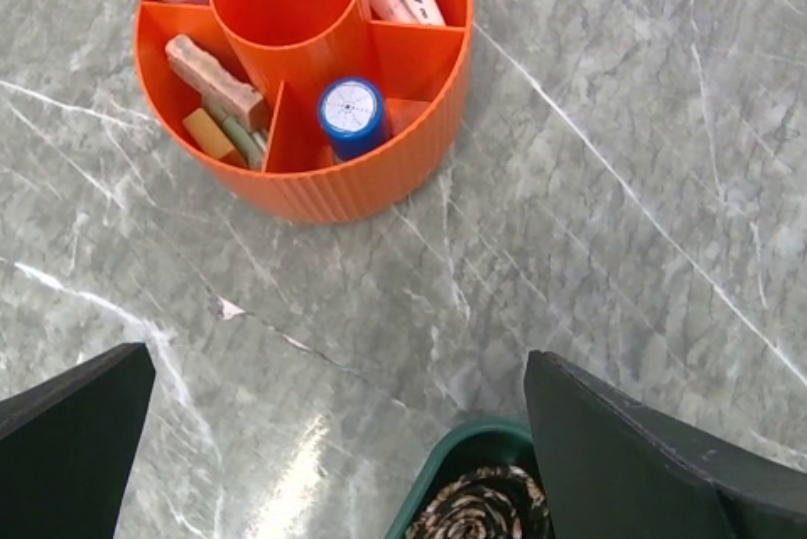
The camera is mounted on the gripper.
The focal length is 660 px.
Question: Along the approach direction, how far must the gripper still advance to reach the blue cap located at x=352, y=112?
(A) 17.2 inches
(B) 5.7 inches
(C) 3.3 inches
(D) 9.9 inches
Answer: B

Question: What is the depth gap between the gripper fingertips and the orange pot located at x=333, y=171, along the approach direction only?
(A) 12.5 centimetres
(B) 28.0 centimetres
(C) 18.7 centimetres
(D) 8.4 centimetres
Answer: A

